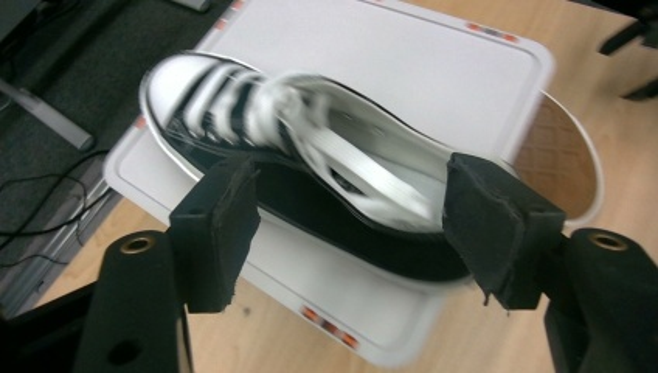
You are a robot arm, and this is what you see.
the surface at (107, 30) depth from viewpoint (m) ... 1.61
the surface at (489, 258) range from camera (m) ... 0.08
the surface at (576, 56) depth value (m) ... 0.43
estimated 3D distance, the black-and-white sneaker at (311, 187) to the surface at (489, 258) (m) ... 0.12
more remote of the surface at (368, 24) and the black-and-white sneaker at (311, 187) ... surface at (368, 24)
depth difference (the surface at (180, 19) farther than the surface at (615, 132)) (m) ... 1.18
